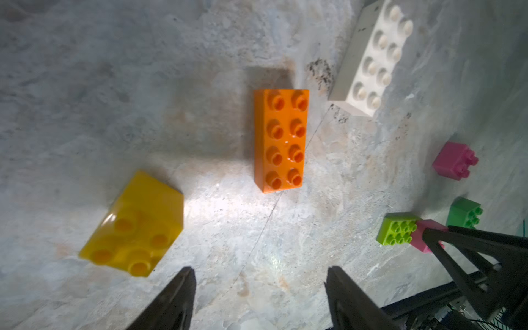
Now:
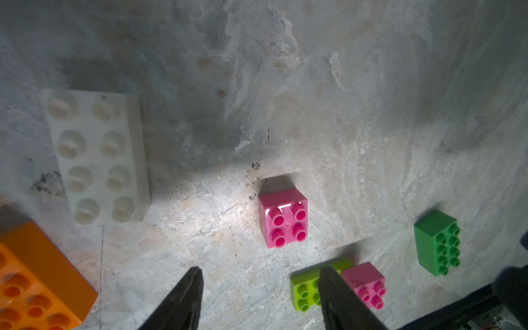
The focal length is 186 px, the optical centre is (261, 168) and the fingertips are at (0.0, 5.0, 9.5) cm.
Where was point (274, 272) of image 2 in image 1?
[379, 208]
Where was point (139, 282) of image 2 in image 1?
[314, 178]
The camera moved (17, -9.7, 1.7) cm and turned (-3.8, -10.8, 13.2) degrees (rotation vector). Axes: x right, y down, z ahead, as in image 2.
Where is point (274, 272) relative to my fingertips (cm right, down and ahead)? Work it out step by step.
In image 1: (379, 208)
Lens distortion: small
Without the rotation = (379, 208) rotated by (3.8, 10.8, -13.2) degrees = (440, 164)
Parallax in x = 440 − 274 = 166 px
Pixels from centre = 440 − 261 = 179 px
Depth = (focal length × move right − pixels from centre × move ahead) / parallax = (186 × 17 − 179 × 1.7) / 166 = (3162 − 304.3) / 166 = 2857.7 / 166 = 17.2 cm
Right of the camera ≈ 1.2 cm
Down from the camera ≈ 9.0 cm
Offset = (right, down, depth) − fingertips = (1.2, 9.0, 17.2) − (0.0, 5.0, 9.5) = (1.2, 4.0, 7.7) cm
Between the fingers? no
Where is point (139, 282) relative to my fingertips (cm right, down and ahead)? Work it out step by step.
In image 1: (314, 178)
Lens distortion: small
Without the rotation = (314, 178) rotated by (3.8, 10.8, -13.2) degrees = (354, 148)
Parallax in x = 354 − 139 = 215 px
Pixels from centre = 354 − 261 = 93 px
Depth = (focal length × move right − pixels from centre × move ahead) / parallax = (186 × 17 − 93 × 1.7) / 215 = (3162 − 158.1) / 215 = 3003.9 / 215 = 14.0 cm
Right of the camera ≈ -9.2 cm
Down from the camera ≈ 8.0 cm
Offset = (right, down, depth) − fingertips = (-9.2, 8.0, 14.0) − (0.0, 5.0, 9.5) = (-9.2, 3.0, 4.5) cm
Between the fingers? no
